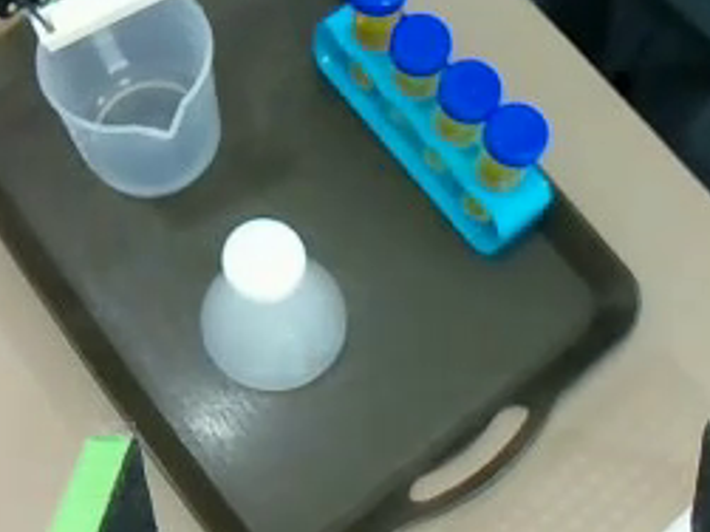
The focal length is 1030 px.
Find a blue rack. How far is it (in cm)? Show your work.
Pixel: (485, 213)
Edge pixels: (320, 21), (526, 228)
Apparent size = √((526 − 320)² + (228 − 21)²) = 292 px
Actual size ≈ 17.6 cm
Distance from the camera = focal length × actual size / apparent size = 1030 × 17.6 / 292 = 62.1 cm
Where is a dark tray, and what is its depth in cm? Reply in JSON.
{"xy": [298, 479], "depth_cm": 56.5}
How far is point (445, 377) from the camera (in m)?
0.59
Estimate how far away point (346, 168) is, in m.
0.64
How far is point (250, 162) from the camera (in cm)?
63.2
